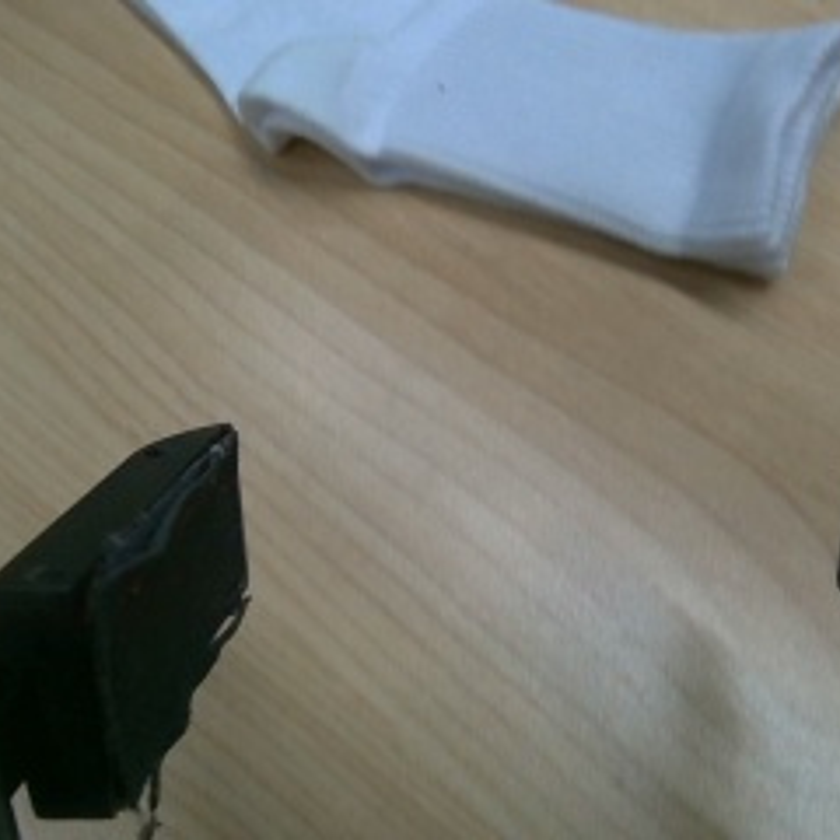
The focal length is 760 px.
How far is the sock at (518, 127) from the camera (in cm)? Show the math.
Physical span ~ 14.7 cm
Opposite edges: (228, 104), (814, 151)
Span in the image = sqrt((814 - 228)**2 + (151 - 104)**2) = 588 px
Distance from the camera = focal length * physical span / span in the image = 760 * 14.7 / 588 = 19.0 cm
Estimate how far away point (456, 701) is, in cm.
14.1
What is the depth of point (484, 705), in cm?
14.0
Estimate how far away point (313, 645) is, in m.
0.147
